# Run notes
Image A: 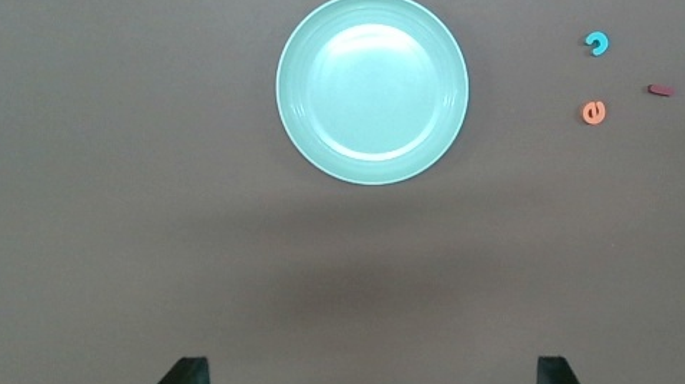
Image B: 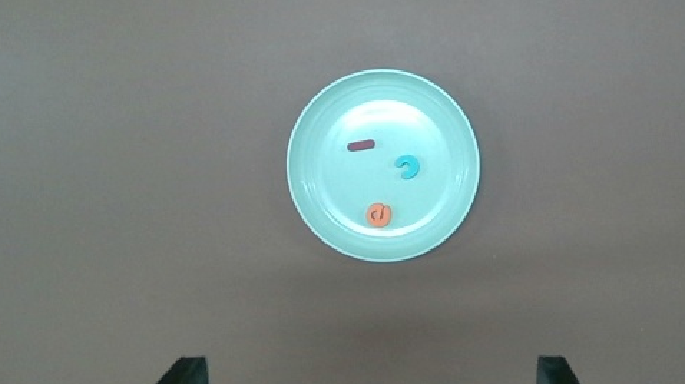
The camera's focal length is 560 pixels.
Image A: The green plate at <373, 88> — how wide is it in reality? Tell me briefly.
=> Maybe 0.199 meters.
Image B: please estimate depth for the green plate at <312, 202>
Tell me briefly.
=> Its depth is about 0.580 meters.
